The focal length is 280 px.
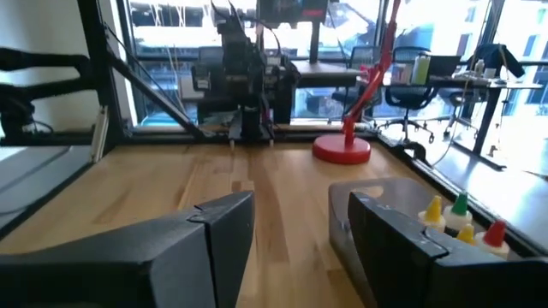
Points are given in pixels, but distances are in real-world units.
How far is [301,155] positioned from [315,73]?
1.924 feet

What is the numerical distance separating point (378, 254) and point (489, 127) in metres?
3.747

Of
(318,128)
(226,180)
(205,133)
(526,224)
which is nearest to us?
(226,180)

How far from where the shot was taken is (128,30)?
329.6 centimetres

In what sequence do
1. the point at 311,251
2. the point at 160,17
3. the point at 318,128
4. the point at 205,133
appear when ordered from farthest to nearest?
the point at 160,17, the point at 318,128, the point at 205,133, the point at 311,251

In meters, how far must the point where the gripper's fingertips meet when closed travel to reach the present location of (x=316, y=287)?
0.268

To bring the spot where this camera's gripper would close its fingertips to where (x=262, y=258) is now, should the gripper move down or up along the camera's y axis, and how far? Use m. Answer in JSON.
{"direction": "down", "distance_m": 0.124}

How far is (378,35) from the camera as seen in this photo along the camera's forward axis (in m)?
3.542

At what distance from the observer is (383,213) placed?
0.271ft

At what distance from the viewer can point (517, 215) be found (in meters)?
2.014

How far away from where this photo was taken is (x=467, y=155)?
3.070 metres

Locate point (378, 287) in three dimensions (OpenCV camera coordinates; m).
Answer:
(0.030, 0.040, 0.082)

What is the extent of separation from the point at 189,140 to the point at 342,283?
0.567 m

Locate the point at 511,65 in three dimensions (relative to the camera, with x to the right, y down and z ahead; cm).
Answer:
(258.7, -98.1, 305.2)

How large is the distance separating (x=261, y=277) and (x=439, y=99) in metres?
4.062

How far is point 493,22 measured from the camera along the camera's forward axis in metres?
3.334

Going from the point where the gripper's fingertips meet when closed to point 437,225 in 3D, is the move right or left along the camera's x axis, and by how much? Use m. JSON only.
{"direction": "right", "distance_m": 0.153}

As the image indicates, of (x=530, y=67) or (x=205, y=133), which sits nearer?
(x=205, y=133)

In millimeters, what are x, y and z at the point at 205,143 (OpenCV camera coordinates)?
(-204, -28, 767)

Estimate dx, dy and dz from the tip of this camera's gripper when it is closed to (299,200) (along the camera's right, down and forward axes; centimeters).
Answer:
(2.6, 6.9, 40.3)

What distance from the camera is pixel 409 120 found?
3643 millimetres

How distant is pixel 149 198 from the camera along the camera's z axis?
1.661 ft

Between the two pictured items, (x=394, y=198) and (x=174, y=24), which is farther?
(x=174, y=24)

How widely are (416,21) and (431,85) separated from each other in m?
1.431

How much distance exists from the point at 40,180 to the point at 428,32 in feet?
13.266

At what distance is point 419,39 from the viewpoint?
3.470 meters

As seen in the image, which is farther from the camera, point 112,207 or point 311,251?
point 112,207
